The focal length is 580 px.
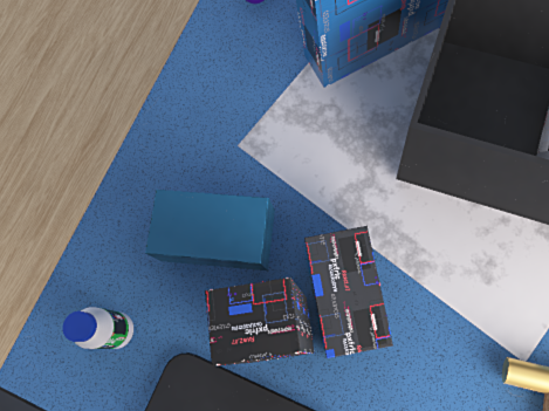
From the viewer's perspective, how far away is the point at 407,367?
0.64 metres

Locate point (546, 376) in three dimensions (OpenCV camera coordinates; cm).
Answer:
(28.1, 17.6, 59.9)

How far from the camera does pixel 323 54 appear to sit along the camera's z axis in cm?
65.6

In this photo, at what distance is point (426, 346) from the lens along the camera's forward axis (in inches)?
25.45

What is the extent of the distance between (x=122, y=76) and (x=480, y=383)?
1476 millimetres

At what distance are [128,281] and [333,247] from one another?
0.26 metres

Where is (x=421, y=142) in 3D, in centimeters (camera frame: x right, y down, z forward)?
(14.3, -6.1, 55.7)

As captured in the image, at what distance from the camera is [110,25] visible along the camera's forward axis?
1.85 m

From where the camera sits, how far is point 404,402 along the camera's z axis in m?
0.64

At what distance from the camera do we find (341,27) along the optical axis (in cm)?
62.0

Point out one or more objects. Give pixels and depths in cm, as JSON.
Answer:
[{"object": "box", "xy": [258, 322], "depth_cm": 49.2}]

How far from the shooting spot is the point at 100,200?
73.8 cm

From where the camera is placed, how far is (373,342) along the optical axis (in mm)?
581
